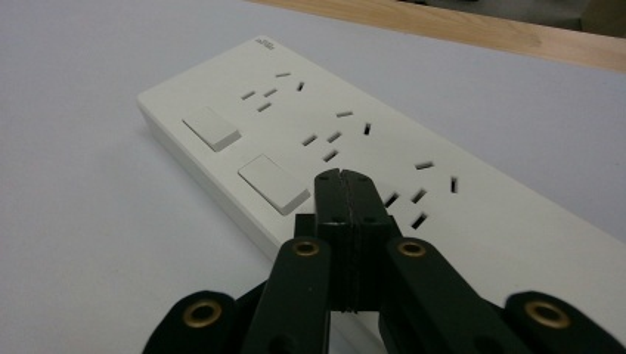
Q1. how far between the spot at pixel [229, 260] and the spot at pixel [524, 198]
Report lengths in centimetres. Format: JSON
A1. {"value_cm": 11.8}

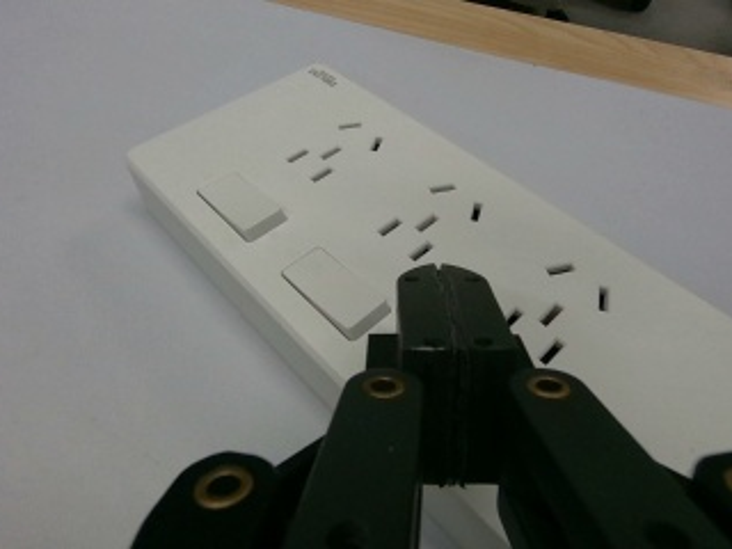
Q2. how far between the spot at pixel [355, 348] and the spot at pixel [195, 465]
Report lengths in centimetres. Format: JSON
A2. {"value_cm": 6.2}

